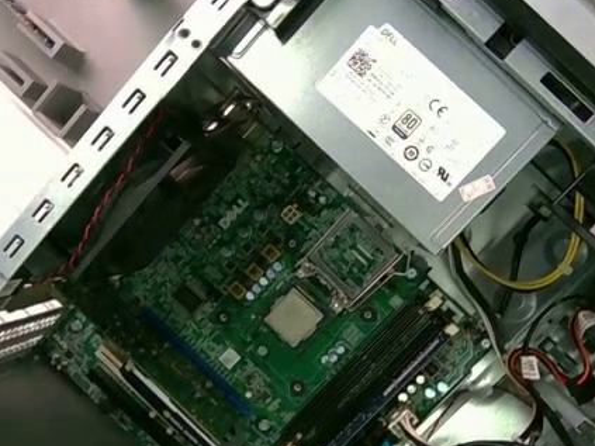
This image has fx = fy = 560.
Operator: Depth of the surface at (123,187) from the viewer?
Robot: Maybe 0.268 m.
Operator: In this picture, how far from the camera is the surface at (308,121)?
Robot: Around 0.261 m.
Operator: is the surface at (132,144) further away than 0.6 m from cam
Robot: nope
Operator: Relative to the camera, is the surface at (14,334) nearer than the surface at (97,239)?
Robot: nope
Operator: What distance is the surface at (573,79) from the camera at?
Robot: The camera is 0.235 m from the surface at (573,79).
Operator: distance camera the surface at (276,317)
Robot: It's about 0.402 m away.
